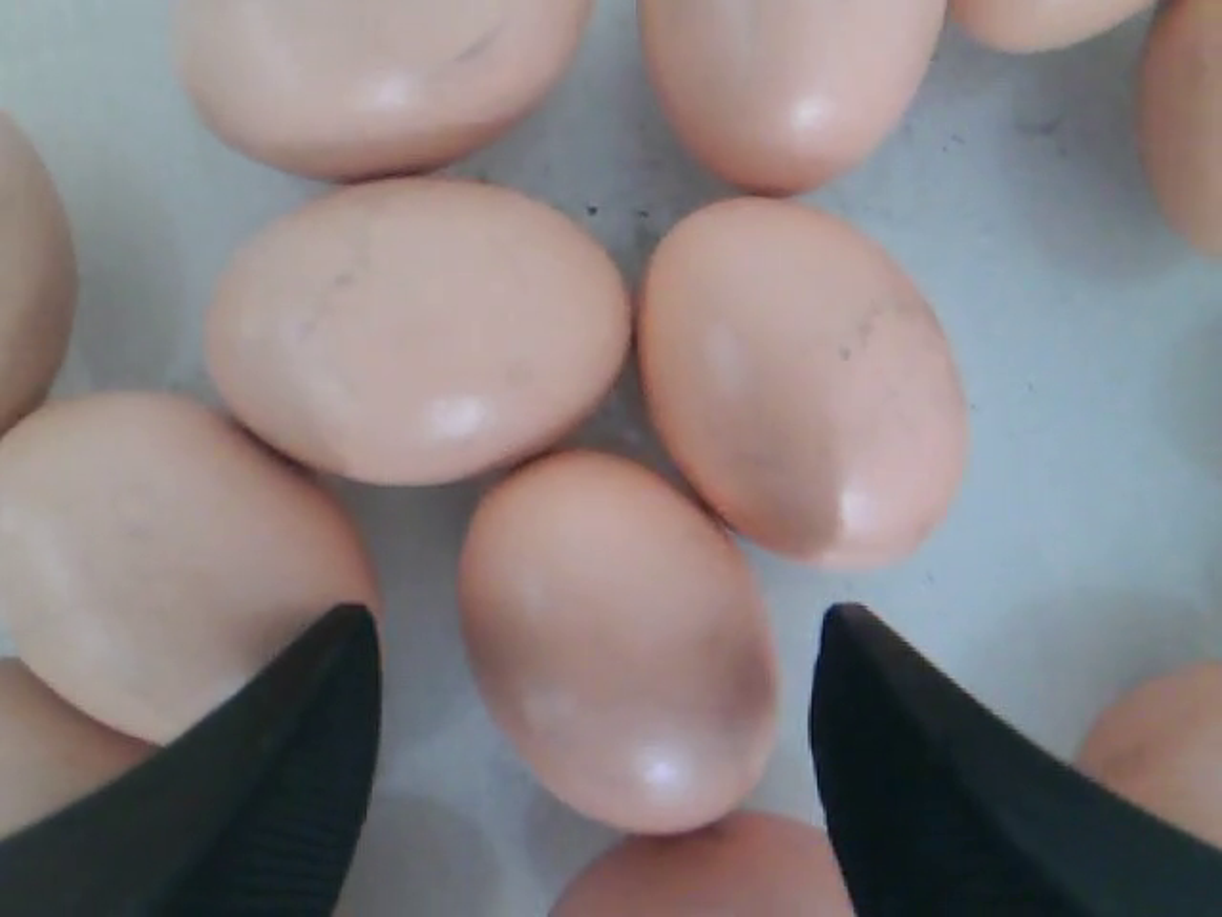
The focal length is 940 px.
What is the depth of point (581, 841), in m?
0.164
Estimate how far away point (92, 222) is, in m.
0.154
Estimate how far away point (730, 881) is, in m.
0.136
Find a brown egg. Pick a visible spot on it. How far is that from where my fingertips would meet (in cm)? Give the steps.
Where the fingertips would meet: at (603, 668), depth ≈ 12.0 cm
Brown egg: at (617, 621), depth ≈ 12.3 cm
Forward = object depth − fingertip depth = 12.3 − 12.0 = 0.3 cm
Right of the fingertips ≈ 0.2 cm
Down from the fingertips ≈ -0.5 cm
Distance = √(forward² + right² + down²) = √(0.3² + 0.2² + (-0.5)²) = 0.6 cm
